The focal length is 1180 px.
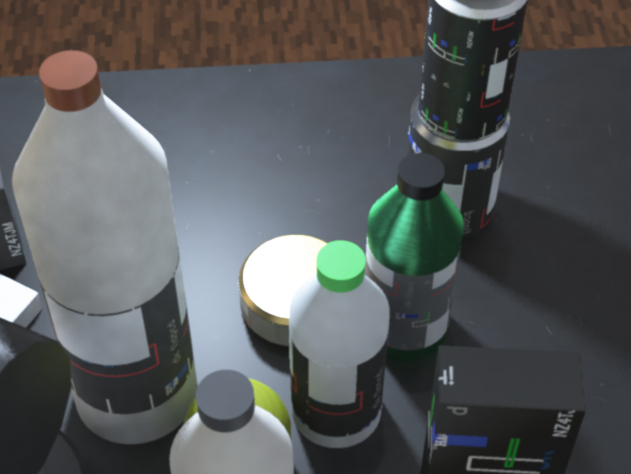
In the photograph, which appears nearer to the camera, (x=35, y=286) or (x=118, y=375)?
(x=118, y=375)

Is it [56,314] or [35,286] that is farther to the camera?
[35,286]

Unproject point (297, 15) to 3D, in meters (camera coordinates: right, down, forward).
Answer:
(-0.035, -0.425, 2.271)

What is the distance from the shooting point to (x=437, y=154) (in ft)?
2.86

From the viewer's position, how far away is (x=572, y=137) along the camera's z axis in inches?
40.07

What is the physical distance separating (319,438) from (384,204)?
0.17 metres

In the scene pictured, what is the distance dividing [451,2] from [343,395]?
0.27 meters

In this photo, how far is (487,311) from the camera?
0.90 meters

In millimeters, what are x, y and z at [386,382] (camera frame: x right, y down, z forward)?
(52, 105, 860)

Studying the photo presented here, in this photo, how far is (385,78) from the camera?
1.06 meters

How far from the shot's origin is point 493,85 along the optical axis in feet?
2.68

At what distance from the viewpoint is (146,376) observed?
2.521 feet

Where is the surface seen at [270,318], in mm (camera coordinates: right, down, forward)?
(-33, 59, 856)

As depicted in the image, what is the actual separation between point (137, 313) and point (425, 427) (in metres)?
0.24

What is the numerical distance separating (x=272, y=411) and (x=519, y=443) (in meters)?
0.17

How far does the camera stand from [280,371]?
866 millimetres

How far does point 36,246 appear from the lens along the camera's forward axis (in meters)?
0.68

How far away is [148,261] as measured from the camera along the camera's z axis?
2.263ft

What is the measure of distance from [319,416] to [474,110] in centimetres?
23.9

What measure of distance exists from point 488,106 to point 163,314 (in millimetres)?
275
